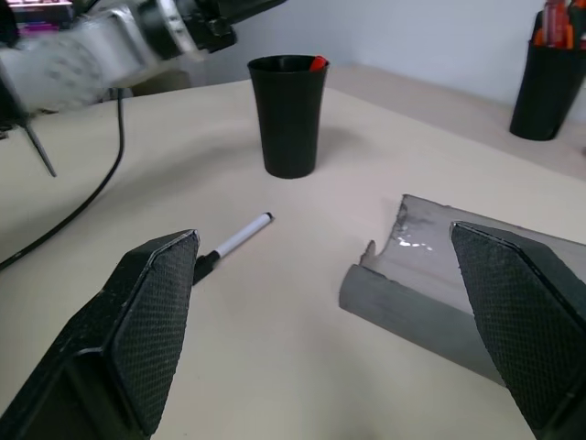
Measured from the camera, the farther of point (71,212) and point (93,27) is point (71,212).
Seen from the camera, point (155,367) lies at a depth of 0.07 meters.
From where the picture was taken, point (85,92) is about 0.27 meters away.
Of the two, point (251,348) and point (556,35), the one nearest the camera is point (251,348).
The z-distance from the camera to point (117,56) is 0.27 meters.
